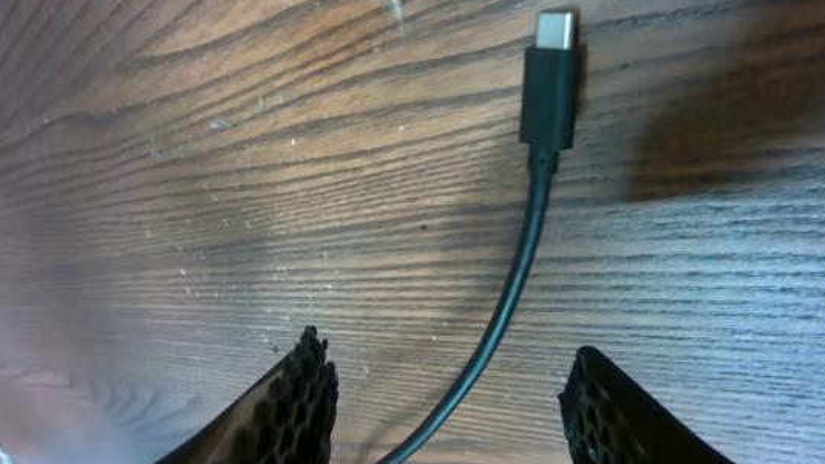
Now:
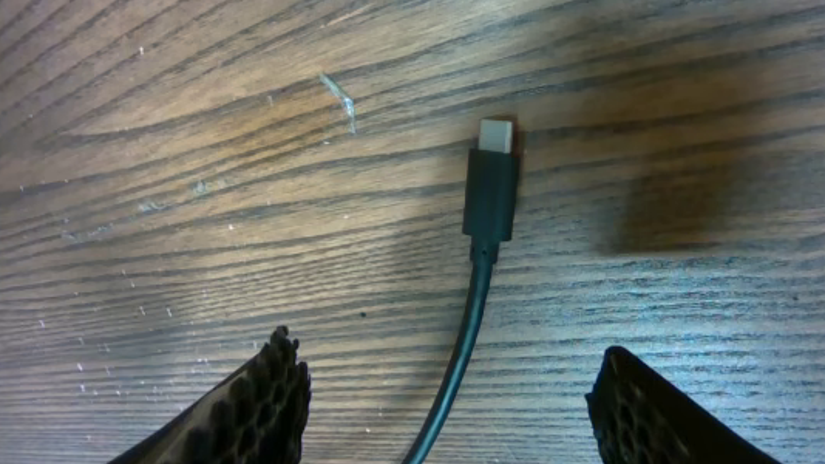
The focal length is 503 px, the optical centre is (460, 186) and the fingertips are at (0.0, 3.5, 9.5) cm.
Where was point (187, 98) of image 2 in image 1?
[240, 11]
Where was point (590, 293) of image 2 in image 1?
[662, 206]
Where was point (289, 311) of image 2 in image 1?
[354, 224]
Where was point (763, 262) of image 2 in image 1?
out of view
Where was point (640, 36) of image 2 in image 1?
out of view
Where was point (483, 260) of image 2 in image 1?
[541, 170]
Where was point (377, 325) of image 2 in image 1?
[438, 238]
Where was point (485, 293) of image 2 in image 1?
[545, 205]
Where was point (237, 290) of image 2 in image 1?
[305, 203]
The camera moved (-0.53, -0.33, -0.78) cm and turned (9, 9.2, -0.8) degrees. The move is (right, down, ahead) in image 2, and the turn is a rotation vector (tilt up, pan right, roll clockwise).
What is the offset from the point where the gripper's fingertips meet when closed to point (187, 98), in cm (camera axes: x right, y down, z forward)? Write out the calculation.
Same point in image 1: (240, 11)
Lens distortion: small
Without the rotation = (240, 11) rotated by (-9, -9.2, 0.8) degrees = (150, 81)
Parallax in x = 150 - 187 = -37 px
Pixels from centre = 150 - 460 = -310 px
Depth = (focal length * move right - pixels from centre * move ahead) / parallax = (503 * (-0.53) - (-310) * (-0.78)) / (-37) = (-266.59 - 241.8) / (-37) = -508.39 / (-37) = 13.7 cm
Right of the camera = (x - centre x) * depth / focal length = (187 - 460) * 13.7 / 503 = -7.4 cm
Down from the camera = (y - centre y) * depth / focal length = (98 - 186) * 13.7 / 503 = -2.4 cm
Offset = (right, down, depth) - fingertips = (-7.4, -2.4, 13.7) - (0.0, 3.5, 9.5) = (-7.4, -5.9, 4.2) cm
Between the fingers? no
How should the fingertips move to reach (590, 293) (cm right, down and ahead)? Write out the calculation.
Same point in image 1: (662, 206)
Lens distortion: small
Without the rotation = (662, 206) rotated by (-9, -9.2, 0.8) degrees = (575, 286)
Parallax in x = 575 - 590 = -15 px
Pixels from centre = 575 - 460 = 115 px
Depth = (focal length * move right - pixels from centre * move ahead) / parallax = (503 * (-0.53) - 115 * (-0.78)) / (-15) = (-266.59 - (-89.7)) / (-15) = -176.89 / (-15) = 11.8 cm
Right of the camera = (x - centre x) * depth / focal length = (590 - 460) * 11.8 / 503 = 3.0 cm
Down from the camera = (y - centre y) * depth / focal length = (293 - 186) * 11.8 / 503 = 2.5 cm
Offset = (right, down, depth) - fingertips = (3.0, 2.5, 11.8) - (0.0, 3.5, 9.5) = (3.0, -1.0, 2.3) cm
Between the fingers? no
